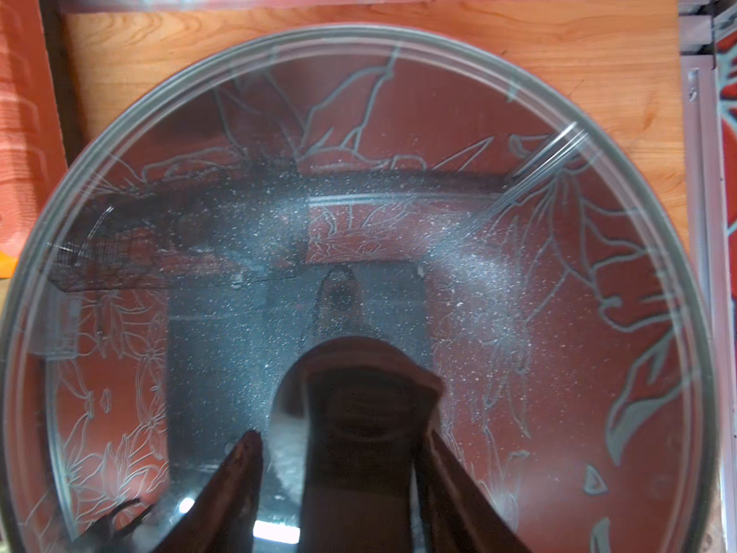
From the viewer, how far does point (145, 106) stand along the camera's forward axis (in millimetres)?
134

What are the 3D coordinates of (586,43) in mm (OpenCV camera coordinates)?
(159, -160, 239)

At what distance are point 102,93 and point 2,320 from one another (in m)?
0.171

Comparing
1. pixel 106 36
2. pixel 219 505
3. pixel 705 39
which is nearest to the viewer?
pixel 219 505

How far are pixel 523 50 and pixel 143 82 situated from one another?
0.283 m

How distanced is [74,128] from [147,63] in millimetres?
68

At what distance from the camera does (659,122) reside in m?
0.244

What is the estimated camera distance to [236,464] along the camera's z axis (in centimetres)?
7.1

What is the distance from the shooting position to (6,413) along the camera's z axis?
124 mm

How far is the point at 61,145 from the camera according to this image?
17.8 cm

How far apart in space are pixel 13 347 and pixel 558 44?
373mm

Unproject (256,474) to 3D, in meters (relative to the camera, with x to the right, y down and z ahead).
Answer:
(-0.029, 0.048, 0.079)

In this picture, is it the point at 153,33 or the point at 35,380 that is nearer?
the point at 35,380

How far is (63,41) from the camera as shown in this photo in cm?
20.4

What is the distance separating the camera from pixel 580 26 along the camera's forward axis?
0.239 m

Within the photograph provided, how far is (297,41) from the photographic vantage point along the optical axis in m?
0.136

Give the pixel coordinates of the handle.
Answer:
(363, 416)

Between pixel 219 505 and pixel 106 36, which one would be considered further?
pixel 106 36
